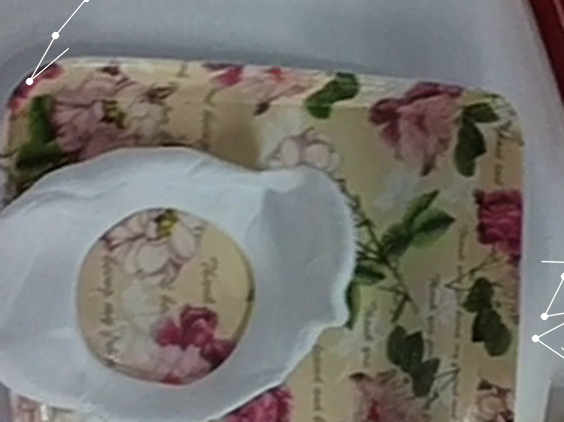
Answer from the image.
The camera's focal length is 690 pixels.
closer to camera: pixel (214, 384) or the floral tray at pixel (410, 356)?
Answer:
For pixel (214, 384) versus the floral tray at pixel (410, 356), closer to the camera is pixel (214, 384).
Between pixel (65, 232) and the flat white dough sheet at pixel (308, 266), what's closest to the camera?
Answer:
Between pixel (65, 232) and the flat white dough sheet at pixel (308, 266), the one closer to the camera is pixel (65, 232).
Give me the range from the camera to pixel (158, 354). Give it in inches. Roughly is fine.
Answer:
The distance from the camera to pixel (158, 354) is 9 in.
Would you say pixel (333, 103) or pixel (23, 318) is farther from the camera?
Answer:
In this photo, of pixel (333, 103) and pixel (23, 318), the more distant one is pixel (333, 103).
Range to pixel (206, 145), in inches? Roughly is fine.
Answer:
By my estimate, pixel (206, 145) is 9 in from the camera.
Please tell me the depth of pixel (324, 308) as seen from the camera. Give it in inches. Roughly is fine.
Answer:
The camera depth at pixel (324, 308) is 9 in.
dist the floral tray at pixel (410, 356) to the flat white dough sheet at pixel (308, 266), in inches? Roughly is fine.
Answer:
The Euclidean distance from the floral tray at pixel (410, 356) to the flat white dough sheet at pixel (308, 266) measures 3 in.
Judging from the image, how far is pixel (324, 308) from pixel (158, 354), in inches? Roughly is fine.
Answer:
The actual distance between pixel (324, 308) and pixel (158, 354) is close to 2 in.
